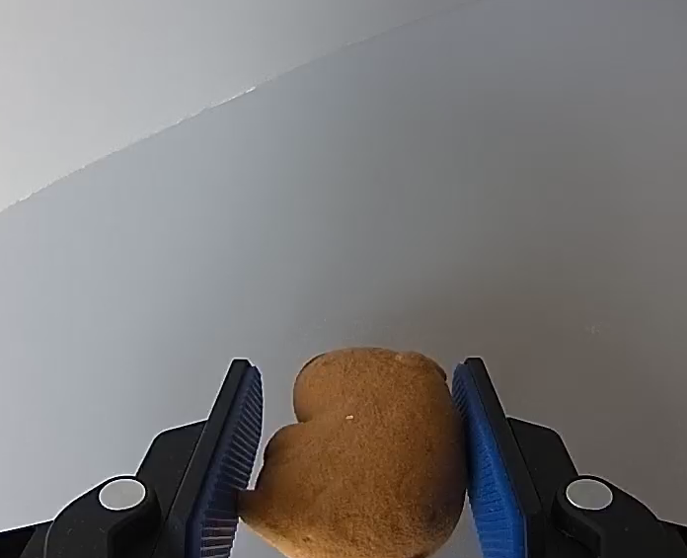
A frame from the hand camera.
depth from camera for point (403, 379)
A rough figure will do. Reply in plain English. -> The depth is 10 centimetres.
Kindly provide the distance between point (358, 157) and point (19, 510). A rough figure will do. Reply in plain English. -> Best guess: 15 centimetres.
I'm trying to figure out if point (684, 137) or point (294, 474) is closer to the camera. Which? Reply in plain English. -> Point (294, 474) is nearer.
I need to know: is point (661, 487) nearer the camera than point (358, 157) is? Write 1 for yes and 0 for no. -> 1
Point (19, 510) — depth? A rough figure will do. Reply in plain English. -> About 13 centimetres.
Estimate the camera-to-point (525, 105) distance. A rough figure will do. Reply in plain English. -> 21 centimetres, roughly.
